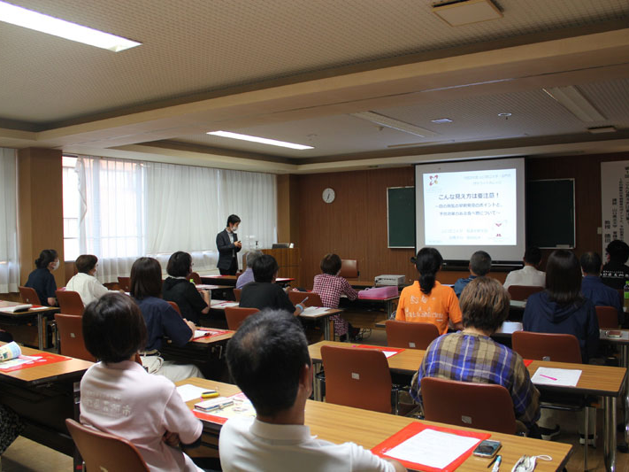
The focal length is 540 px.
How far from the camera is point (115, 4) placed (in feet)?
10.8

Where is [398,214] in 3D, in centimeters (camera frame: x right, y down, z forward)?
(167, -42, 1082)

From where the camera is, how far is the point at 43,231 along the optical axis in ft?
24.4

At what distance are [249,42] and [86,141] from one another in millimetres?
3834

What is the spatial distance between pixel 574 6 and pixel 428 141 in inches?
217

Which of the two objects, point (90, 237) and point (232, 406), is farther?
point (90, 237)

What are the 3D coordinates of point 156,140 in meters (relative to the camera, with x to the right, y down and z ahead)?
(-2.19, -1.32, 7.51)

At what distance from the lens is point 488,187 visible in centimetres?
923

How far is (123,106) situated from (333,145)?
410 cm

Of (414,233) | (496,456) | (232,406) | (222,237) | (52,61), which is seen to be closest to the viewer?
(496,456)

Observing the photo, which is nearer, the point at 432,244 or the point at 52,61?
the point at 52,61

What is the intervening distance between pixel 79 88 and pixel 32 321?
246 cm

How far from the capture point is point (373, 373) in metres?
2.83

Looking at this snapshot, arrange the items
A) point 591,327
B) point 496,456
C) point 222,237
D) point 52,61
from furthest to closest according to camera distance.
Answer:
point 222,237, point 52,61, point 591,327, point 496,456

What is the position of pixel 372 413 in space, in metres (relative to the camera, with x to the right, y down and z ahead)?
(0.23, 0.70, 2.14)

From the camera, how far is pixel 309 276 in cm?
1204

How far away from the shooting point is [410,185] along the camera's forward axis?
35.1ft

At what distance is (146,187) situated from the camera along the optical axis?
9181 millimetres

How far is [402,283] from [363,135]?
2.45 metres

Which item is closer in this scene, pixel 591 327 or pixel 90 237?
pixel 591 327

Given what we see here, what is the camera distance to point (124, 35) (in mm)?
3807

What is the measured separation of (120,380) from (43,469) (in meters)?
2.10

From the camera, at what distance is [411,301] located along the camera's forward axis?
4.04m
